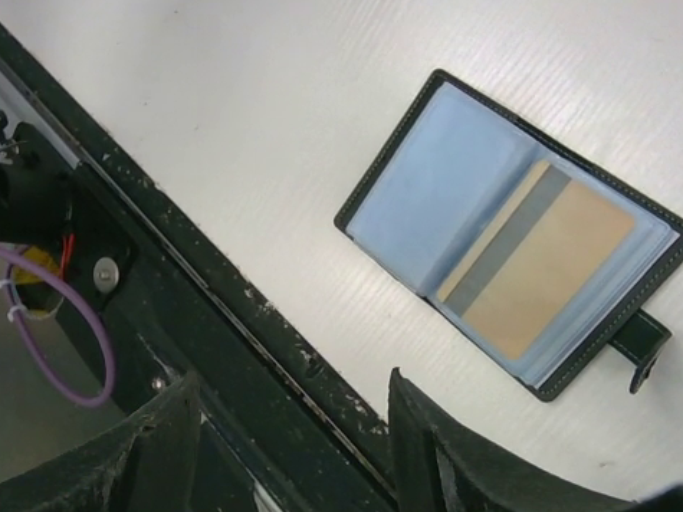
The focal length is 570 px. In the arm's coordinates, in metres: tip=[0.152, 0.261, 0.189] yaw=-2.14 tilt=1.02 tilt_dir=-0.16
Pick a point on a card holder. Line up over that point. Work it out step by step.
Card holder: at (427, 204)
Where the gripper would land: (484, 359)
Error right in the picture: about -0.026 m
Error up in the picture: about 0.083 m
Picture right, in the arm's axes = (cos(yaw), sin(yaw)) = (cos(-2.14), sin(-2.14)) = (-0.539, -0.842)
Picture up, in the arm's axes = (-sin(yaw), cos(yaw)) = (0.842, -0.539)
Move = error right * picture right + error up * picture up = -0.026 * (-0.539, -0.842) + 0.083 * (0.842, -0.539) = (0.084, -0.023) m
New position = tip + move = (0.152, 0.261) + (0.084, -0.023) = (0.236, 0.238) m
Distance to move = sqrt(0.084^2 + (-0.023)^2) = 0.087 m
Lined up before moving (within 0.02 m)? 0.087 >= 0.02, so no
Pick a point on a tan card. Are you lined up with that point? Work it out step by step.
Tan card: at (548, 279)
Where the gripper would land: (484, 359)
Error right in the picture: about 0.035 m
Error up in the picture: about 0.040 m
Picture right, in the arm's axes = (cos(yaw), sin(yaw)) = (cos(-2.14), sin(-2.14)) = (-0.539, -0.842)
Picture up, in the arm's axes = (-sin(yaw), cos(yaw)) = (0.842, -0.539)
Move = error right * picture right + error up * picture up = 0.035 * (-0.539, -0.842) + 0.040 * (0.842, -0.539) = (0.015, -0.051) m
New position = tip + move = (0.152, 0.261) + (0.015, -0.051) = (0.167, 0.210) m
Distance to move = sqrt(0.015^2 + (-0.051)^2) = 0.053 m
Lined up (within 0.02 m)? 0.053 >= 0.02, so no
